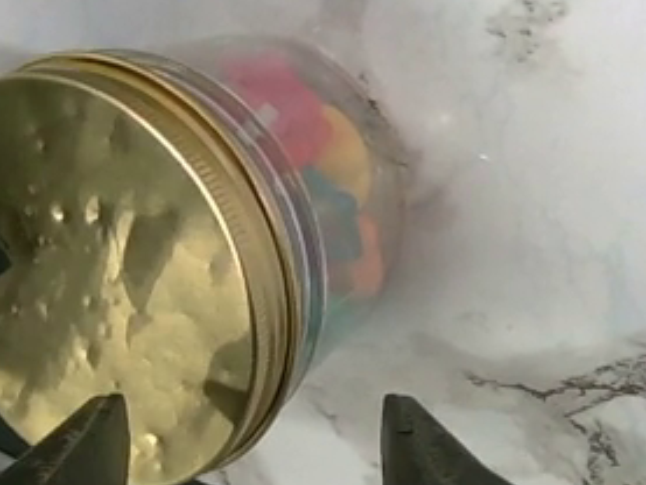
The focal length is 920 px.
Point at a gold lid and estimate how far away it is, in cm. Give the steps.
Position in the image: (141, 290)
Opposite edges: (21, 74), (192, 475)
Size in pixels = √((192 − 21)² + (475 − 74)²) = 436 px
True size ≈ 7.7 cm
Distance = focal length × true size ÷ size in pixels = 920 × 7.7 ÷ 436 = 16.2 cm
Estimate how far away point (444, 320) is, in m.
0.217
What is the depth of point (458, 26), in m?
0.195
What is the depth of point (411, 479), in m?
0.113
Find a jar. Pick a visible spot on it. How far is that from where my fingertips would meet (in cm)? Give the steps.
Where the fingertips would meet: at (253, 422), depth ≈ 14.9 cm
Jar: at (194, 204), depth ≈ 14.9 cm
Ahead = object depth − fingertip depth = 14.9 − 14.9 = 0.0 cm
Right of the fingertips ≈ -1.0 cm
Down from the fingertips ≈ -3.5 cm
Distance = √(ahead² + right² + down²) = √(0.0² + (-1.0)² + (-3.5)²) = 3.6 cm
